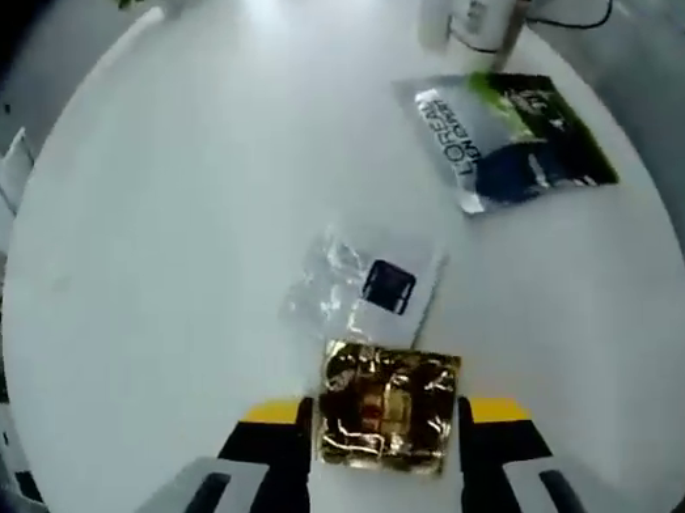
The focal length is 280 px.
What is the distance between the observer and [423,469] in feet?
0.328

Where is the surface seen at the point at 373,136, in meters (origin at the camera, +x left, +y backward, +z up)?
(-0.018, -0.160, 0.074)

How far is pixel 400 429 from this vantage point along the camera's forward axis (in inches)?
4.21

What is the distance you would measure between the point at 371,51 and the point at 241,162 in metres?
0.148

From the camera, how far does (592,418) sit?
0.292ft

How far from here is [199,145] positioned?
18.3cm

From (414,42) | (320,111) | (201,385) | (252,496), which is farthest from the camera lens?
(414,42)

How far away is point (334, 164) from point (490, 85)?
0.461 feet

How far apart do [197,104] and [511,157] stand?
261 mm

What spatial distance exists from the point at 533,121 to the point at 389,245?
147mm

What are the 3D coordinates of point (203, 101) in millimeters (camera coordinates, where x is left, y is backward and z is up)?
(131, -204, 144)

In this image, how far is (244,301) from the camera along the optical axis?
0.139 m

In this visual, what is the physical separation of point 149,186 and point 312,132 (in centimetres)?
13.9

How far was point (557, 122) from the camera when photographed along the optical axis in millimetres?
147

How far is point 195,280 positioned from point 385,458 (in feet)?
0.461

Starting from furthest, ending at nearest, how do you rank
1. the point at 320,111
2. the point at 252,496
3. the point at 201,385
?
the point at 320,111 → the point at 201,385 → the point at 252,496

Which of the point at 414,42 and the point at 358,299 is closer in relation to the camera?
the point at 358,299

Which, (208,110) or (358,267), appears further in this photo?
(208,110)

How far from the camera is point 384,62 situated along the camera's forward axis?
0.186 meters

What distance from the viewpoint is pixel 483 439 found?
58 millimetres

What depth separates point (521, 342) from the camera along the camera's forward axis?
0.369ft

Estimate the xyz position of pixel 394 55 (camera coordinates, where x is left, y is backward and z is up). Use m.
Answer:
(-0.038, -0.188, 0.173)
